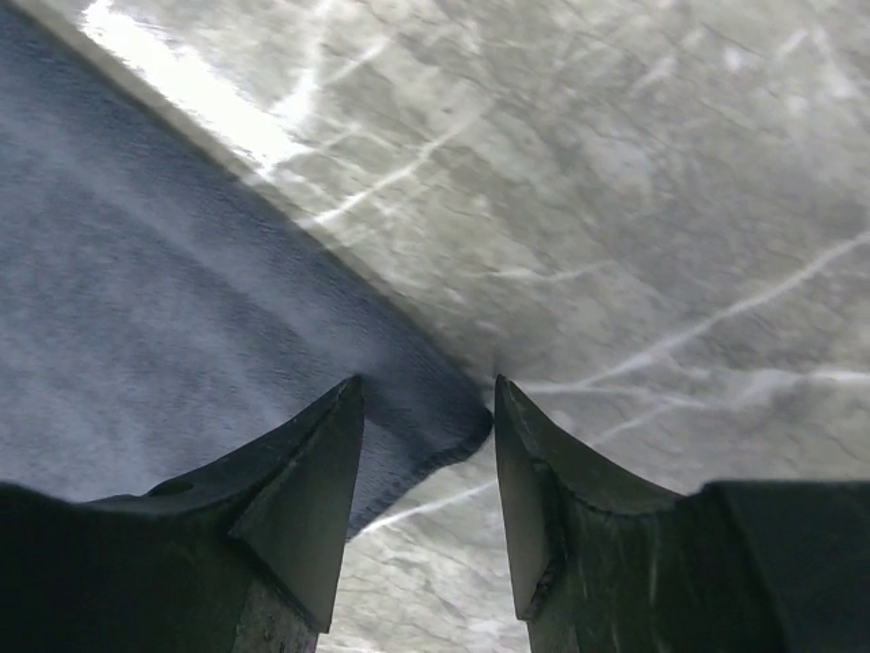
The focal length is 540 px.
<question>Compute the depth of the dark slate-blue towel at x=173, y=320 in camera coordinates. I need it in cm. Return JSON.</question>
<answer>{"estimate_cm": 14.3}</answer>
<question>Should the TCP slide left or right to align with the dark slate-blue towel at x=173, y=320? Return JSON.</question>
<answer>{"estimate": "left"}</answer>
